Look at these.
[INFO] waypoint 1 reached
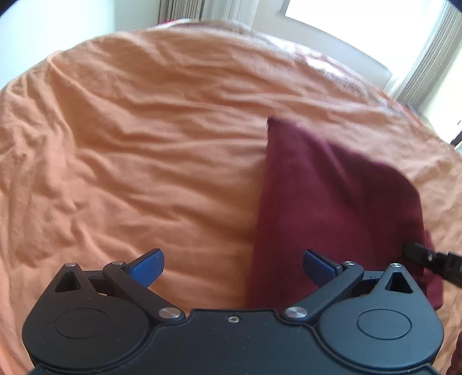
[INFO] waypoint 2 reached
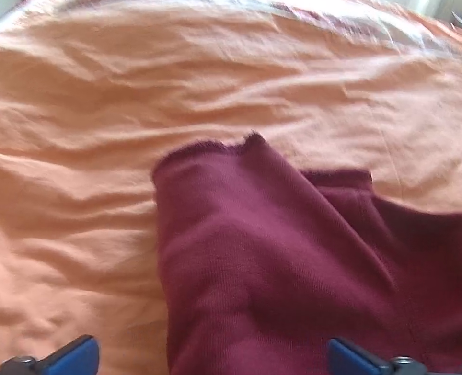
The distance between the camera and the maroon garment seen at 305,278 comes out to 23 cm.
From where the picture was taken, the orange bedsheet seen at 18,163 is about 32 cm away.
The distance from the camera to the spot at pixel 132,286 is 27 cm.
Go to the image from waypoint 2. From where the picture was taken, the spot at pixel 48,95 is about 38 cm away.
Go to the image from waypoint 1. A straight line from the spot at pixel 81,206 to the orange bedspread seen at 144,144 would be 11 cm long.
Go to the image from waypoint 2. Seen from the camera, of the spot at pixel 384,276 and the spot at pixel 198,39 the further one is the spot at pixel 198,39.
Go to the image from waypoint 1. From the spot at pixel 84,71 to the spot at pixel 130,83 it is 11 cm.
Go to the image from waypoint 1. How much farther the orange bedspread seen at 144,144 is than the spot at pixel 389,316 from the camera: 20 cm.
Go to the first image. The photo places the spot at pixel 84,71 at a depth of 28 cm.
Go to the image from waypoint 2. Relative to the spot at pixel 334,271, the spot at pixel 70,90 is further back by 15 cm.
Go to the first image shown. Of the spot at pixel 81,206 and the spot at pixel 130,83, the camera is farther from the spot at pixel 130,83.
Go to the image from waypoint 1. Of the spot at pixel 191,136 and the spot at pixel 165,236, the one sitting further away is the spot at pixel 191,136.
